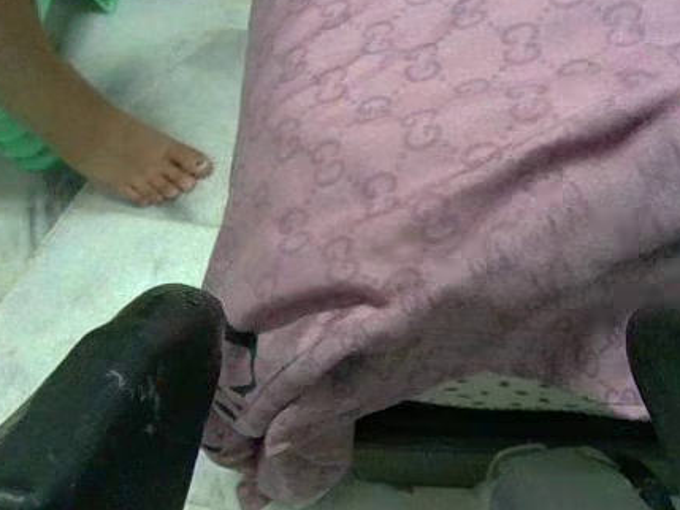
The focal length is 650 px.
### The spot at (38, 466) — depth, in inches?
about 2.3 in

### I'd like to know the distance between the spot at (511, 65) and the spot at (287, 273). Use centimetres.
about 9.1 cm

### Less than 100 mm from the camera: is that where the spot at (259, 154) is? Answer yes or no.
no

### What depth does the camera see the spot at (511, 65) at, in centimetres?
about 19.1 cm

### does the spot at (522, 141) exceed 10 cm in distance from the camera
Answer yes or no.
yes

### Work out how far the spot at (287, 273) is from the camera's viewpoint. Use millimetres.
about 196 mm

